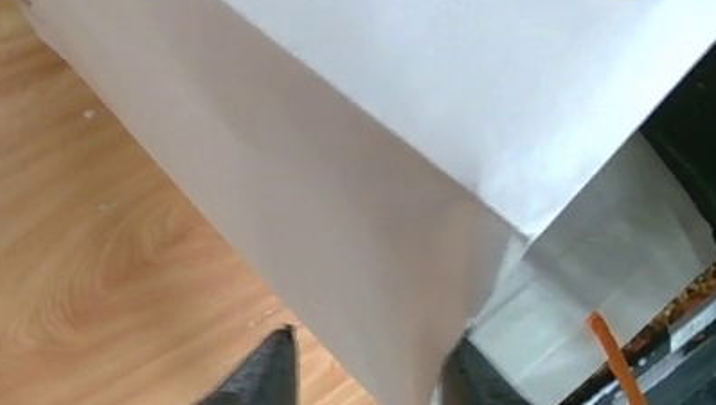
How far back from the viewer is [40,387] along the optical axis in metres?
0.333

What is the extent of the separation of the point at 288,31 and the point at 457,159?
0.036 m

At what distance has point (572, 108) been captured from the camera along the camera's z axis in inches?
4.32

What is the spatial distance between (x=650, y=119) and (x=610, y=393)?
0.901ft

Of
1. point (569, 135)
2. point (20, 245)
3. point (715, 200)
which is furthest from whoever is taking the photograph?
point (20, 245)

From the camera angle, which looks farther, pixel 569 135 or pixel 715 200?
pixel 715 200

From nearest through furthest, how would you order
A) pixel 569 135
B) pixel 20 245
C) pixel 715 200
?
pixel 569 135, pixel 715 200, pixel 20 245

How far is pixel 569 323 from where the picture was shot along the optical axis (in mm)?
227

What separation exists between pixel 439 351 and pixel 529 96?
0.049 metres

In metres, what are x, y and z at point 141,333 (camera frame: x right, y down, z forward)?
(-0.098, 0.060, 0.350)

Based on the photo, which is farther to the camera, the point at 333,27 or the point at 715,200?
the point at 715,200

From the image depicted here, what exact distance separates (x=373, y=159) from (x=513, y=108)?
0.075 feet

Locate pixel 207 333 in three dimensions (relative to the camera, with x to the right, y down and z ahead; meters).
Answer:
(-0.070, 0.062, 0.363)

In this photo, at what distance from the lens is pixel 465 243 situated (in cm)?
11.4

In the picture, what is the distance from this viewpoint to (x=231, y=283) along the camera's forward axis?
14.43 inches

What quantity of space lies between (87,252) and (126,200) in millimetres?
28

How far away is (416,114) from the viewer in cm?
11.3

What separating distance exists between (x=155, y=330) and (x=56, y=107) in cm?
10.6

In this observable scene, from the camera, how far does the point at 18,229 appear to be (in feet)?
1.079

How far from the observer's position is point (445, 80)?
0.114 m

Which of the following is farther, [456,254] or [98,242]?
[98,242]

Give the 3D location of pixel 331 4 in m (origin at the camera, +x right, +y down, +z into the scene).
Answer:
(-0.004, -0.031, 0.124)

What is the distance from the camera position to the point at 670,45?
0.112 meters
